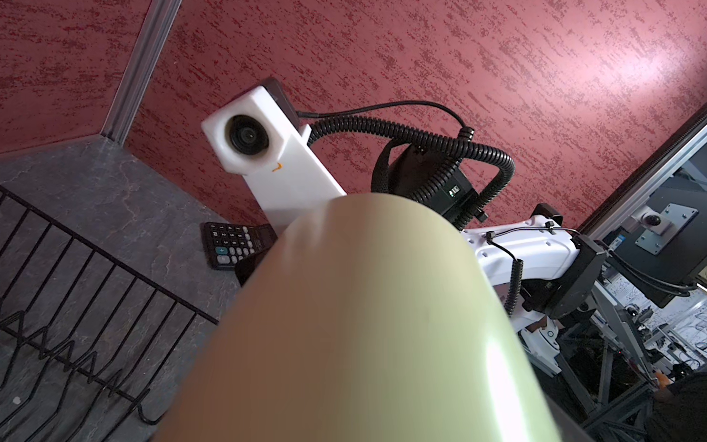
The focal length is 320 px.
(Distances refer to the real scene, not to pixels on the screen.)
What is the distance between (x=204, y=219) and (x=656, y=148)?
3.266ft

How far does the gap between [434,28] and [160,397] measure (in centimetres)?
72.7

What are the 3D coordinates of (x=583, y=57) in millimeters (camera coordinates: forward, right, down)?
(630, 468, -309)

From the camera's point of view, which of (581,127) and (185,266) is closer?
(185,266)

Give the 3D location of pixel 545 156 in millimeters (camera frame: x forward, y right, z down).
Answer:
(707, 433, -135)

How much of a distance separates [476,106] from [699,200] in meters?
0.498

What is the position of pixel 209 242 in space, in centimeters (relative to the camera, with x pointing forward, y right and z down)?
(63.8, -28.0, 4.0)

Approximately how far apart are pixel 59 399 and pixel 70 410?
1.6cm

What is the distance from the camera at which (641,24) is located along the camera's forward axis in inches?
23.65

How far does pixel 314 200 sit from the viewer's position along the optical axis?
180mm

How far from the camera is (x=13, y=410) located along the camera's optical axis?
327 mm

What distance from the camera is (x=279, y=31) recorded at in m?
0.654

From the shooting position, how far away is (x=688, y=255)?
1.957 ft

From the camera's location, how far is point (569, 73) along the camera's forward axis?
64.2 cm

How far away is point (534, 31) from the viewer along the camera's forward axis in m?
0.619

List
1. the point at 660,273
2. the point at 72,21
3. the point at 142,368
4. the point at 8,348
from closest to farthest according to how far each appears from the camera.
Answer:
1. the point at 8,348
2. the point at 142,368
3. the point at 72,21
4. the point at 660,273

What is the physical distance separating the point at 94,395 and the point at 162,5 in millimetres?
634

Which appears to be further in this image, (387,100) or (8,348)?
(387,100)

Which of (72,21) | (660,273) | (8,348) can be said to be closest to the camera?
(8,348)

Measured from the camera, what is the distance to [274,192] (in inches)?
6.96

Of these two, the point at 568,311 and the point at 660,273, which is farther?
the point at 660,273

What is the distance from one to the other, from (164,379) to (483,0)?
795mm

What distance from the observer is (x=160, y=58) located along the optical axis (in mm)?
689
